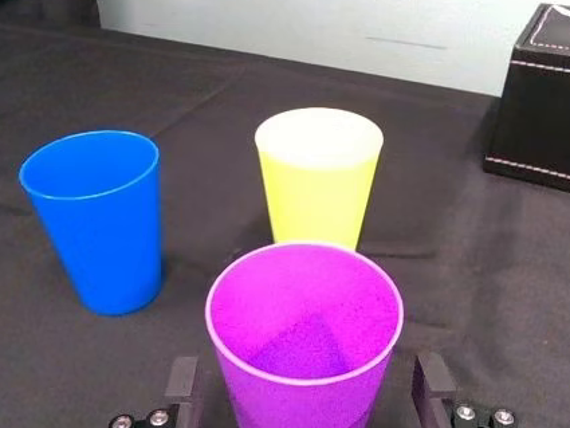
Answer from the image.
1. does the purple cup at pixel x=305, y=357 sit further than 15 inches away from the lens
nope
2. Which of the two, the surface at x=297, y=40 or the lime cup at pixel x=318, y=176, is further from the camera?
the surface at x=297, y=40
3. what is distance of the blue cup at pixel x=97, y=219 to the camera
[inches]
9.1 inches
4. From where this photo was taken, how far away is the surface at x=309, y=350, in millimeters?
221 millimeters
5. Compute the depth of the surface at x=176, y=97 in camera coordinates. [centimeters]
51.1 centimeters
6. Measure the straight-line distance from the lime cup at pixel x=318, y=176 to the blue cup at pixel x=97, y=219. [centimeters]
10.1 centimeters
